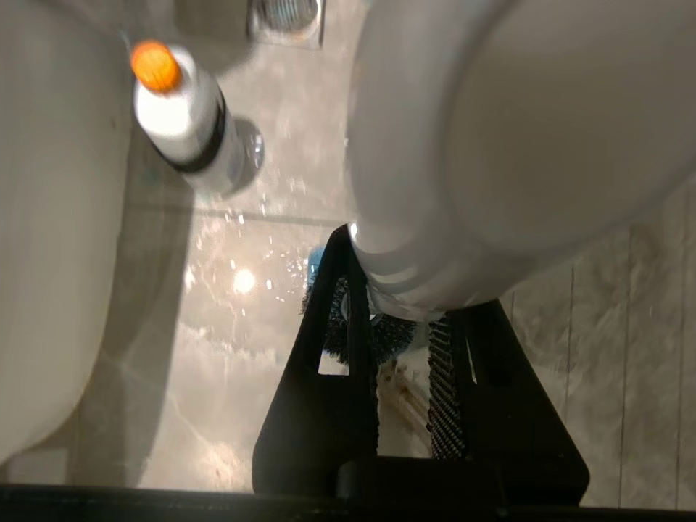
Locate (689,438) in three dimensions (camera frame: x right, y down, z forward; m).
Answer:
(0.460, 0.239, 0.624)

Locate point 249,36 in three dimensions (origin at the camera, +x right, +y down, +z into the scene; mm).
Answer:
(-132, -302, 630)

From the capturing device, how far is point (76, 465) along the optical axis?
0.57 meters

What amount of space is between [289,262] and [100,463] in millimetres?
339

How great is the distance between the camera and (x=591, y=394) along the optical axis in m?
0.62

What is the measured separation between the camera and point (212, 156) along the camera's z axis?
0.47m

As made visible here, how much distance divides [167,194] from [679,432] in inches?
29.47

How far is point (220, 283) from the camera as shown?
60.1cm

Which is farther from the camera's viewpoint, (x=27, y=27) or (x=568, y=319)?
(x=568, y=319)

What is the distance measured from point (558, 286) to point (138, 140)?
58.3cm

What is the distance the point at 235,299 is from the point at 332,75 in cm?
32.3

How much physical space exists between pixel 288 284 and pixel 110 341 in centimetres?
23.1

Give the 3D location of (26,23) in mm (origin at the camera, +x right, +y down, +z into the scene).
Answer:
(-256, -189, 374)

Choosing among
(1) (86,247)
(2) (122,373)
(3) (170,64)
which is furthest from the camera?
(2) (122,373)

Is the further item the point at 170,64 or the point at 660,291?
the point at 660,291

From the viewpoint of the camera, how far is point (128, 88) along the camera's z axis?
59.7cm

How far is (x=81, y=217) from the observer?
0.49 metres

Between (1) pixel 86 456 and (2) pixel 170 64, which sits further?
(1) pixel 86 456

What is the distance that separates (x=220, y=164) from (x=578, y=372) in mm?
522

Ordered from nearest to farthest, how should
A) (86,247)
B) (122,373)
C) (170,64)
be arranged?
(170,64) → (86,247) → (122,373)

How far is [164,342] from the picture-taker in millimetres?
591

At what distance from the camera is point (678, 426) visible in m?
0.62

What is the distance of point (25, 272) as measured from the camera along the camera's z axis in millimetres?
404
